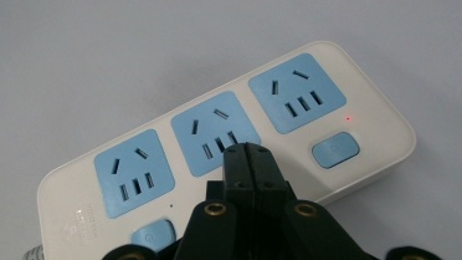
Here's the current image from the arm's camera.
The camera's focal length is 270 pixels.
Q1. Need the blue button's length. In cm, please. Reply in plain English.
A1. 1.8 centimetres, roughly.

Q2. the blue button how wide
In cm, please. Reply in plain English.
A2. 1.1 centimetres

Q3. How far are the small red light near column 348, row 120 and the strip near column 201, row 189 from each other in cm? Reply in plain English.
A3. That's roughly 7.0 centimetres.

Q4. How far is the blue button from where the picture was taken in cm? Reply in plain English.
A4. The camera is 11.3 centimetres from the blue button.

